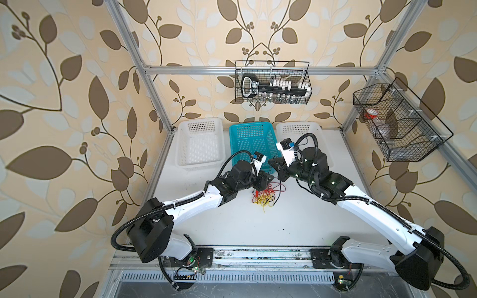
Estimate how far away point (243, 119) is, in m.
1.198
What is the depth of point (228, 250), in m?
0.781
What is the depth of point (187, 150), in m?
1.108
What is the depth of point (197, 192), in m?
0.549
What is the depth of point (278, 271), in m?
0.724
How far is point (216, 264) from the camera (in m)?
0.739
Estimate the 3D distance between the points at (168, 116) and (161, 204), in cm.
86.3
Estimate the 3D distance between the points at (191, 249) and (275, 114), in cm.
86.7
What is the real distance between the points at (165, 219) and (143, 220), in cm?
6.1
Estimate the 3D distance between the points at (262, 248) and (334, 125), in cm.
90.2
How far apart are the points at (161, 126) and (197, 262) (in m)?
0.838
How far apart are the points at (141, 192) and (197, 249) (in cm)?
49.0
